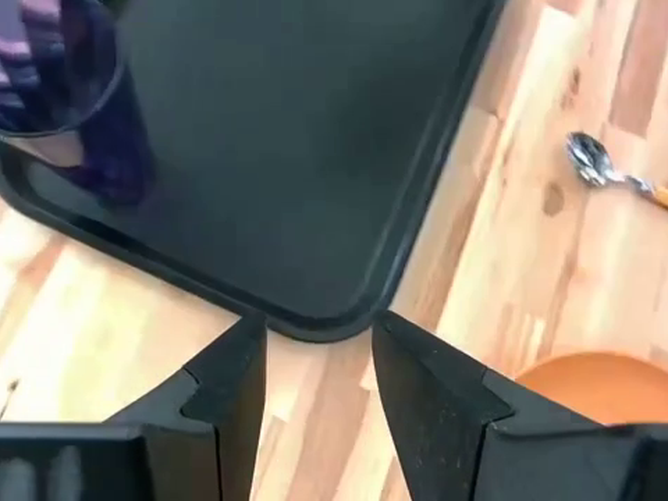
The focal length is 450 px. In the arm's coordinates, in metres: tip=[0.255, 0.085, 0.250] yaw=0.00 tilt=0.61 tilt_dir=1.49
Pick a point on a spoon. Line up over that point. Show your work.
Spoon: at (589, 155)
Spot straight below the gripper: (281, 361)
Gap right in the picture ≈ 0.284 m
Gap up in the picture ≈ 0.183 m
Picture right, in the arm's axes = (cos(yaw), sin(yaw)) = (cos(0.00), sin(0.00)) = (1.000, 0.000)
Picture up, in the arm's axes = (-sin(yaw), cos(yaw)) = (0.000, 1.000)
Move = gap right × picture right + gap up × picture up = 0.284 × (1.000, 0.000) + 0.183 × (0.000, 1.000) = (0.284, 0.183) m
New position = tip + move = (0.255, 0.085) + (0.284, 0.183) = (0.539, 0.268) m
Distance to move = √(0.284² + 0.183²) = 0.338 m
Lined up before the move (within 0.02 m)? 0.338 ≥ 0.02, so no
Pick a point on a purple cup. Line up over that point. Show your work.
Purple cup: at (38, 77)
Spot straight below the gripper: (281, 361)
Gap right in the picture ≈ -0.158 m
Gap up in the picture ≈ 0.169 m
Picture right, in the arm's axes = (cos(yaw), sin(yaw)) = (cos(0.00), sin(0.00)) = (1.000, 0.000)
Picture up, in the arm's axes = (-sin(yaw), cos(yaw)) = (0.000, 1.000)
Move = gap right × picture right + gap up × picture up = -0.158 × (1.000, 0.000) + 0.169 × (0.000, 1.000) = (-0.158, 0.169) m
New position = tip + move = (0.255, 0.085) + (-0.158, 0.169) = (0.097, 0.254) m
Distance to move = √((-0.158)² + 0.169²) = 0.231 m
Lined up before the move (within 0.02 m)? 0.231 ≥ 0.02, so no
